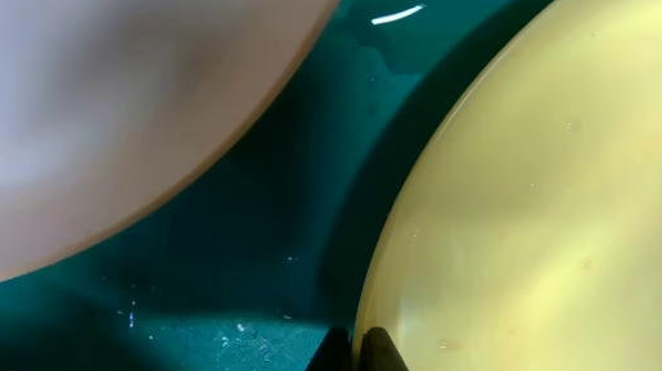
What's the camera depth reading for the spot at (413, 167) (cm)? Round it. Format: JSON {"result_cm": 9}
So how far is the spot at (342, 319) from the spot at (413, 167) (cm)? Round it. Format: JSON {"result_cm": 4}
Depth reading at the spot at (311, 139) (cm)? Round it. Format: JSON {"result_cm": 9}
